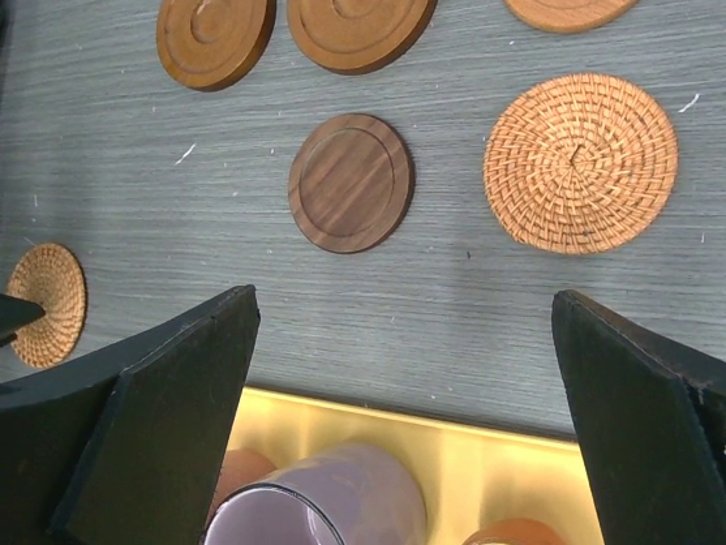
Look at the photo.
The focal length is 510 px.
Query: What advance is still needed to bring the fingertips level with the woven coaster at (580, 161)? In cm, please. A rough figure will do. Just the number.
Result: 12
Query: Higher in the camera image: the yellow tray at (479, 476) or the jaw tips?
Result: the jaw tips
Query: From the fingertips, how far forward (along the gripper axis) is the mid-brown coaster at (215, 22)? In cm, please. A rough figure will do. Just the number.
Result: 29
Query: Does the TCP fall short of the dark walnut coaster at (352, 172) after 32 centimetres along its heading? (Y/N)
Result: N
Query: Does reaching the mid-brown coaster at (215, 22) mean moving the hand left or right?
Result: left
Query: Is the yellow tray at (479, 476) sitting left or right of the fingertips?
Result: right
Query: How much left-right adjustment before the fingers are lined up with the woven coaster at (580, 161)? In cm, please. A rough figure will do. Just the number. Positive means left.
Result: -9
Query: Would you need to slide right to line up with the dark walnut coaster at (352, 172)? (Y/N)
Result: N
